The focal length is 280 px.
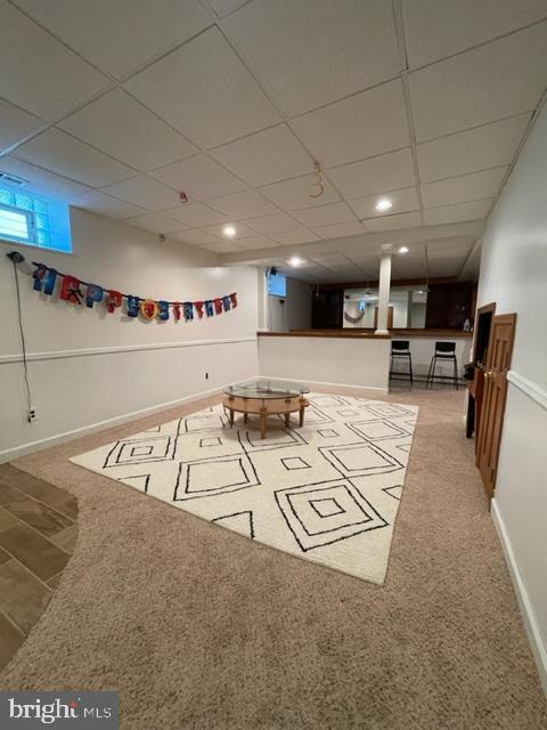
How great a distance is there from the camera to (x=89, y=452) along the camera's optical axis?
8.54 feet

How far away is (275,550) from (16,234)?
11.0 feet

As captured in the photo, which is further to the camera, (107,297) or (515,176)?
(107,297)

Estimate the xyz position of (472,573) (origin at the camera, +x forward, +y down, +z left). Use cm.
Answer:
(137, 101, -96)

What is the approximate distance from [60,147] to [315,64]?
172 cm

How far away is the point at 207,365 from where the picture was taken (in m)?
4.60

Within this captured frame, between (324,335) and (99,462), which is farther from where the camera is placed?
(324,335)

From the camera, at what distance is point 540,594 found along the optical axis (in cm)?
105

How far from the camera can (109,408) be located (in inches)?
128

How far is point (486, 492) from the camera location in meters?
1.98

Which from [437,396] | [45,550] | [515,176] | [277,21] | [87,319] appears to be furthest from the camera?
[437,396]

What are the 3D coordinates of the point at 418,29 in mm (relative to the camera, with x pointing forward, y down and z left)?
(1119, -1329, -576)

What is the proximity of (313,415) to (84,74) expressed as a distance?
11.1 ft

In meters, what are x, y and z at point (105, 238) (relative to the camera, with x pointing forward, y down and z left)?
(3.09, -1.38, 1.84)

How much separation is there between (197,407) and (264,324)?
8.32 feet

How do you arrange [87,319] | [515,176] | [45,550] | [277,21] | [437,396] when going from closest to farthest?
1. [277,21]
2. [45,550]
3. [515,176]
4. [87,319]
5. [437,396]

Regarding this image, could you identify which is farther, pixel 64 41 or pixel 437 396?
pixel 437 396

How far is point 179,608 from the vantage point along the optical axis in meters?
1.20

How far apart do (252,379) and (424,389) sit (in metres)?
3.20

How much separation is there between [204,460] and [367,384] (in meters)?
3.38

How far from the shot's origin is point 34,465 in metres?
2.38

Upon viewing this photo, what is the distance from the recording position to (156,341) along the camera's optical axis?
3770 millimetres

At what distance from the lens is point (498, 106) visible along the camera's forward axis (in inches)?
59.1
